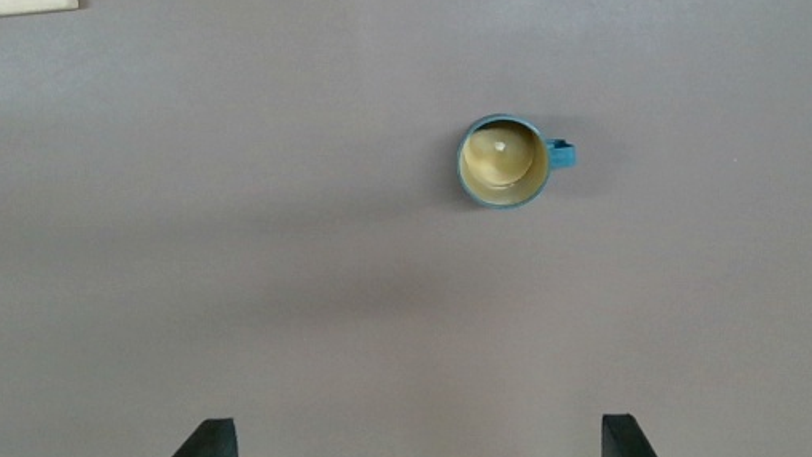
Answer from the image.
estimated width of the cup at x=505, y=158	9.3 centimetres
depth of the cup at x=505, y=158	63.0 centimetres
